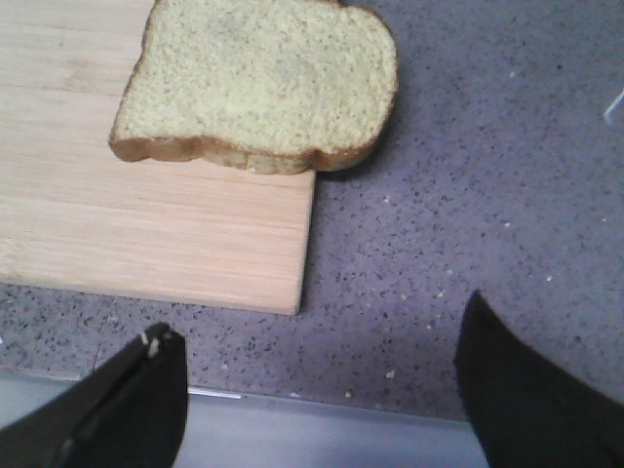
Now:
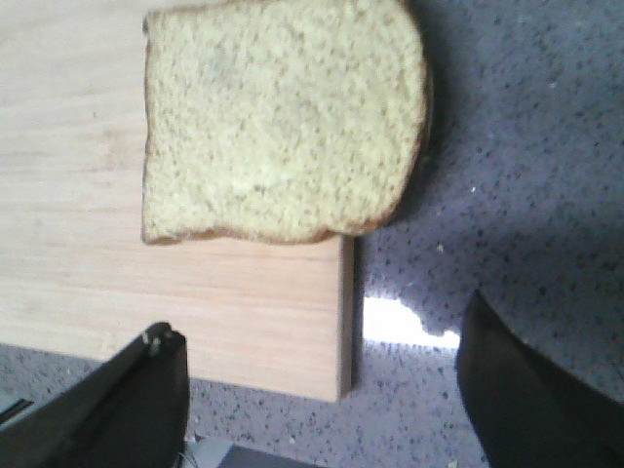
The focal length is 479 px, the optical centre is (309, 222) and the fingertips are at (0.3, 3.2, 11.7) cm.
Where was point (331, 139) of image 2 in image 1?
[325, 89]
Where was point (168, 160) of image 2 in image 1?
[158, 79]
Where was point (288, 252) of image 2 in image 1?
[261, 179]
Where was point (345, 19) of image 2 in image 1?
[341, 21]
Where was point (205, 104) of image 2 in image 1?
[208, 47]
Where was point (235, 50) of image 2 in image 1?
[244, 19]
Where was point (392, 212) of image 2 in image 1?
[371, 144]
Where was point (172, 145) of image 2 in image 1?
[165, 69]
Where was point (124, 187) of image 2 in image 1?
[79, 107]
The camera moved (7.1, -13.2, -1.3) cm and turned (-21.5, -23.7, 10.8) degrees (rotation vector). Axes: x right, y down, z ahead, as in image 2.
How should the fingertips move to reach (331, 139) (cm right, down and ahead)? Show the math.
Match in image 1: (325, 89)
Lens distortion: small
With the camera's turn undone = (325, 89) rotated by (21.5, 23.7, -10.8) degrees = (511, -194)
Parallax in y = -194 - 139 = -333 px
Pixels from centre = -194 - 222 = -416 px
Depth = (focal length * move down - pixels from centre * move ahead) / parallax = (479 * (-13.2) - (-416) * (-1.3)) / (-333) = (-6322.8 - 540.8) / (-333) = -6863.6 / (-333) = 20.6 cm
Right of the camera = (x - centre x) * depth / focal length = (331 - 309) * 20.6 / 479 = 0.9 cm
Down from the camera = (y - centre y) * depth / focal length = (139 - 222) * 20.6 / 479 = -3.6 cm
Offset = (right, down, depth) - fingertips = (0.9, -3.6, 20.6) - (0.3, 3.2, 11.7) = (0.6, -6.8, 8.9) cm
If I closed now, would that point be between the fingertips? no
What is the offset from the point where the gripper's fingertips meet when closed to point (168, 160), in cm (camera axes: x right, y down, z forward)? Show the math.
Match in image 1: (158, 79)
Lens distortion: small
With the camera's turn undone = (158, 79) rotated by (21.5, 23.7, -10.8) degrees = (307, -119)
Parallax in y = -119 - 160 = -279 px
Pixels from centre = -119 - 222 = -341 px
Depth = (focal length * move down - pixels from centre * move ahead) / parallax = (479 * (-13.2) - (-341) * (-1.3)) / (-279) = (-6322.8 - 443.3) / (-279) = -6766.1 / (-279) = 24.3 cm
Right of the camera = (x - centre x) * depth / focal length = (168 - 309) * 24.3 / 479 = -7.2 cm
Down from the camera = (y - centre y) * depth / focal length = (160 - 222) * 24.3 / 479 = -3.1 cm
Offset = (right, down, depth) - fingertips = (-7.2, -3.1, 24.3) - (0.3, 3.2, 11.7) = (-7.5, -6.3, 12.6) cm
If I closed now, would that point be between the fingertips? no
